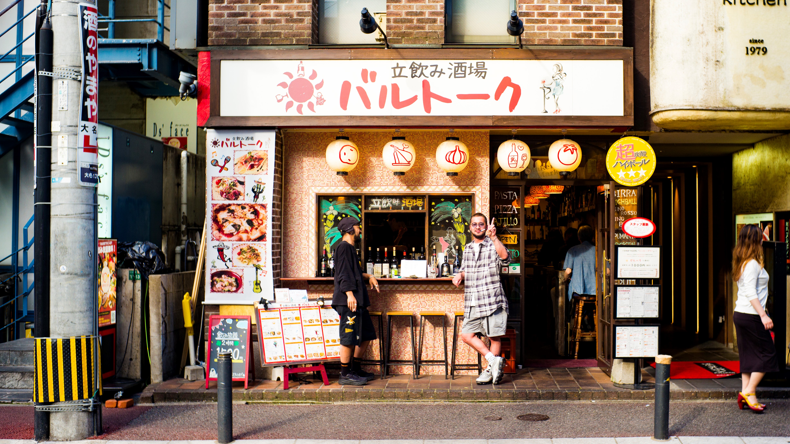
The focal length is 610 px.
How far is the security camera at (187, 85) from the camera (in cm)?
790.6
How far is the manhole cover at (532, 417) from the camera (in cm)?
677.3
